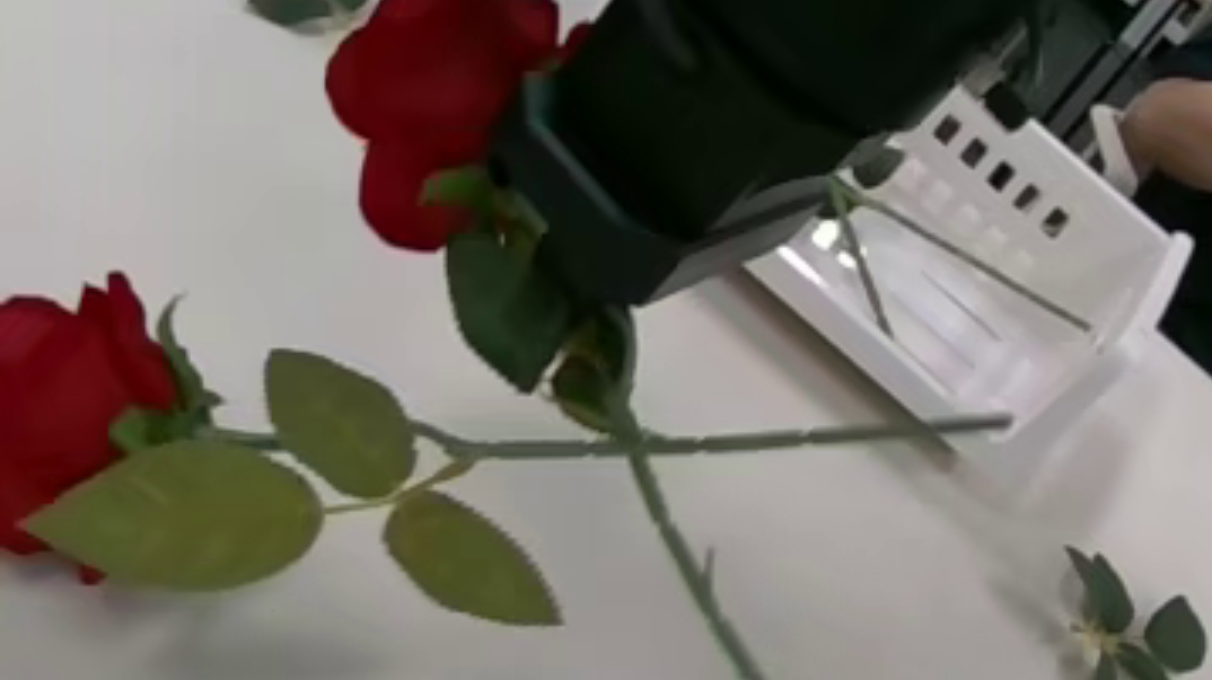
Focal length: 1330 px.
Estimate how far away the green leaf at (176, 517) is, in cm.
38.4
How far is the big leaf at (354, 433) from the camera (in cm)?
41.4
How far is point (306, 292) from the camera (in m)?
0.557
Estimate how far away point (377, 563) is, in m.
0.482
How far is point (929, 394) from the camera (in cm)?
73.0
